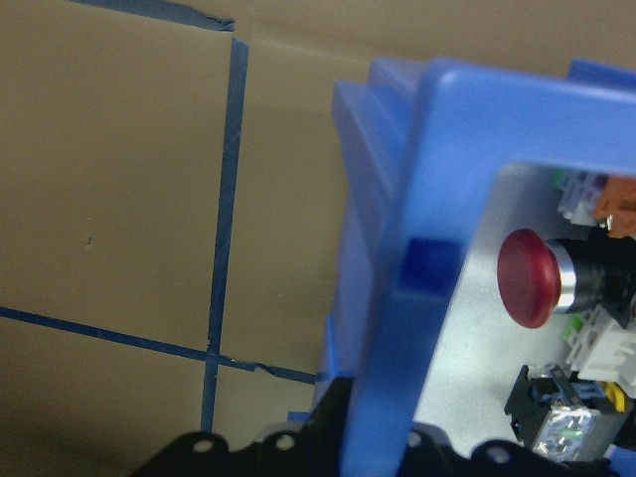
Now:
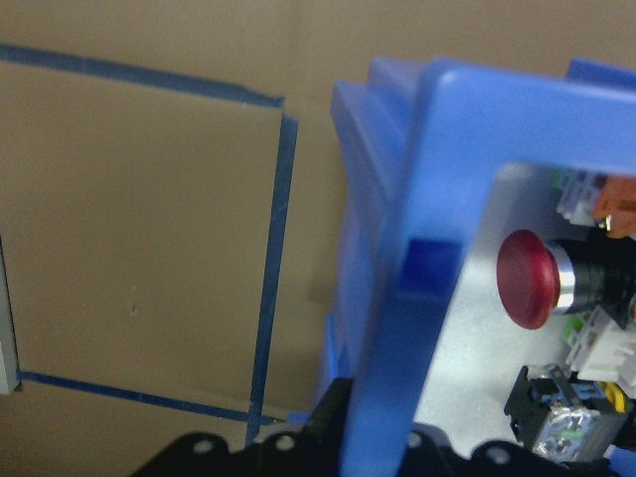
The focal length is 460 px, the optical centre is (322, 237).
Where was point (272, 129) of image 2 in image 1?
[223, 54]
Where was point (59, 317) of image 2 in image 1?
[17, 249]
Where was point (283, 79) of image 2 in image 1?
[233, 0]
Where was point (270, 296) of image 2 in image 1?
[225, 231]
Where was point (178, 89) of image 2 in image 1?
[127, 9]
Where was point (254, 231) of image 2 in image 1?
[207, 162]
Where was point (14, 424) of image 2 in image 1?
out of view
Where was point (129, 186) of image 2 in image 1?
[82, 112]
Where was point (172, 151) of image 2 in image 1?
[123, 75]
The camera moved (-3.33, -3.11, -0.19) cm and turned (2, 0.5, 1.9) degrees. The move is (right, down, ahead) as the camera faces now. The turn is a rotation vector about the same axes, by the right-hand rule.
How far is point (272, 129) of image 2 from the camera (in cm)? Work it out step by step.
Match in image 1: (223, 54)
Lens distortion: small
Without the rotation = (223, 54) rotated by (-2, -0.5, -1.9) degrees = (214, 75)
Disparity in x = 214 - 272 = -58 px
Pixels from centre = 214 - 322 = -108 px
Depth = (focal length · move right - pixels from centre · move ahead) / disparity = (460 · (-3.33) - (-108) · (-0.19)) / (-58) = (-1531.8 - 20.52) / (-58) = -1552.32 / (-58) = 26.8 cm
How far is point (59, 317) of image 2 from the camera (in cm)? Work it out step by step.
Match in image 1: (17, 249)
Lens distortion: small
Without the rotation = (17, 249) rotated by (-2, -0.5, -1.9) degrees = (11, 275)
Disparity in x = 11 - 59 = -48 px
Pixels from centre = 11 - 322 = -311 px
Depth = (focal length · move right - pixels from centre · move ahead) / disparity = (460 · (-3.33) - (-311) · (-0.19)) / (-48) = (-1531.8 - 59.09) / (-48) = -1590.89 / (-48) = 33.1 cm
